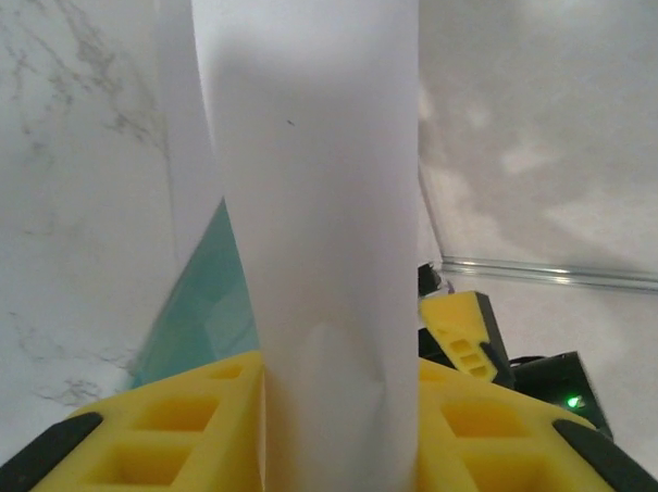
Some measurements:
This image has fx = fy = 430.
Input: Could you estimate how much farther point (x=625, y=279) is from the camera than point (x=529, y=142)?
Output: 21 cm
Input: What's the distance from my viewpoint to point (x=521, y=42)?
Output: 51 cm
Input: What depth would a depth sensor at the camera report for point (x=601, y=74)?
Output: 51 cm
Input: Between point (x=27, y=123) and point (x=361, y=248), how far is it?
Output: 20 cm
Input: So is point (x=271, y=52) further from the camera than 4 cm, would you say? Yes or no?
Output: yes
